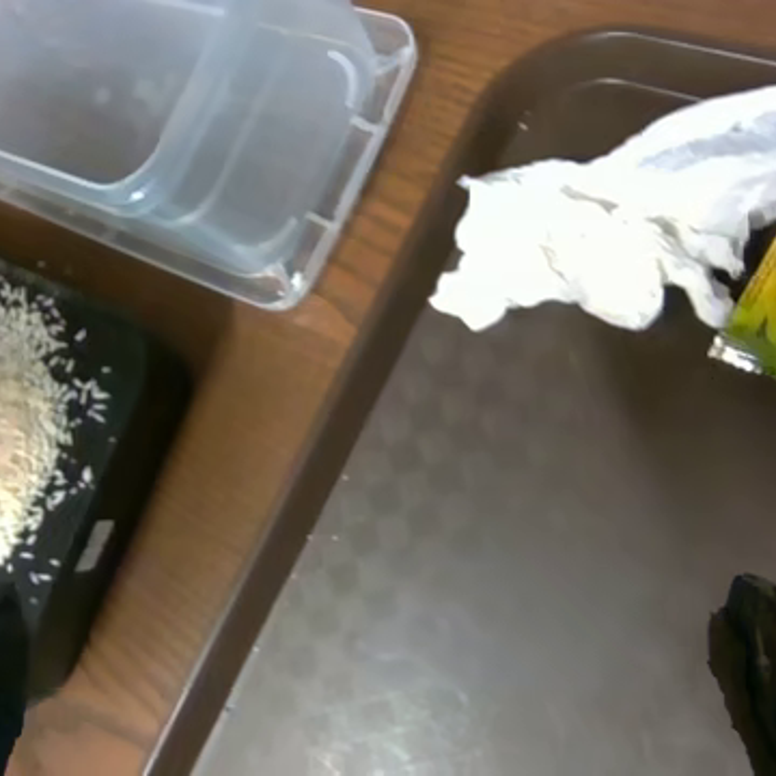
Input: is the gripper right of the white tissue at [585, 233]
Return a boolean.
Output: false
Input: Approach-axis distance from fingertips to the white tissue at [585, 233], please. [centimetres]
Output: The remaining forward travel before the fingers are even with the white tissue at [585, 233] is 16.3cm.
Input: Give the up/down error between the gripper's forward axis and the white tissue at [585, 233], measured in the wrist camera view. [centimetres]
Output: The vertical component of the white tissue at [585, 233]'s offset from the gripper axis, in the wrist image, is 2.0cm up.
